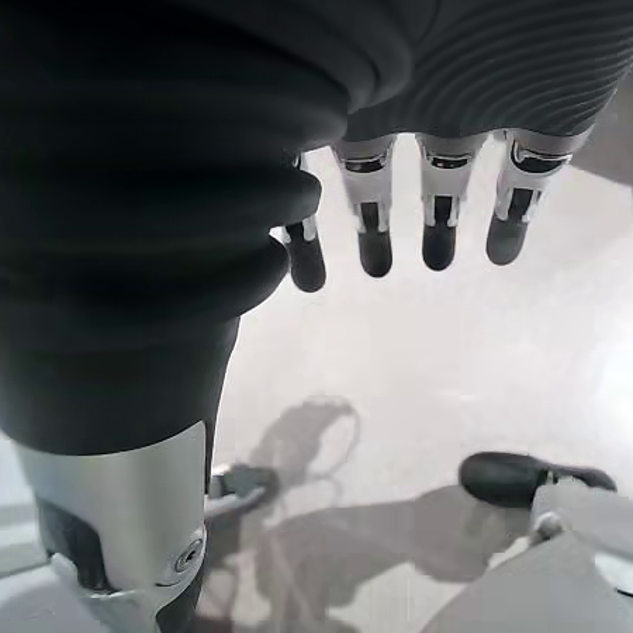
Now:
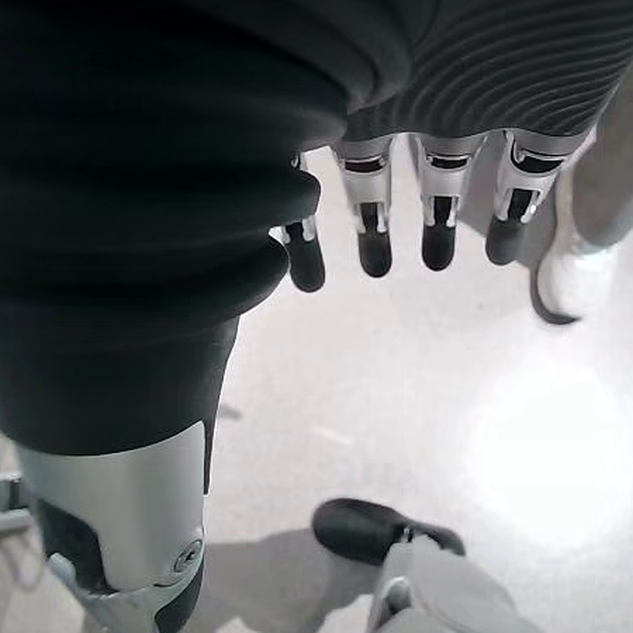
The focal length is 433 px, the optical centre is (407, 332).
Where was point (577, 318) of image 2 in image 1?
out of view
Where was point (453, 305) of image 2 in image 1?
[553, 246]
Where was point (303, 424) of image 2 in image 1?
[430, 390]
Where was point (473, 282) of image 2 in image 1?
[569, 216]
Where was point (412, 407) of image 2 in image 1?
[531, 356]
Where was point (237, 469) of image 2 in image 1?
[382, 439]
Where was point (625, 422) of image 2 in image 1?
out of view
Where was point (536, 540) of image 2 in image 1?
out of view
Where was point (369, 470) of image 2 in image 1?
[501, 423]
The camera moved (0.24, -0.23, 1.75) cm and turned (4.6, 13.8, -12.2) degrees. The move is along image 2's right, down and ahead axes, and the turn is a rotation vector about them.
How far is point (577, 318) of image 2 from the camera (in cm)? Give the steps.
In image 1: out of view, so can't triangulate
Estimated depth ≈ 66.1 cm
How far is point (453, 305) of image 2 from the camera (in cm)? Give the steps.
In image 1: (553, 246)
Lens distortion: small
Without the rotation = (553, 246) rotated by (-4.6, -13.8, 12.2) degrees = (454, 305)
Disparity in x = 454 − 453 = 1 px, too small to triangulate
Estimated depth ≈ 66.7 cm
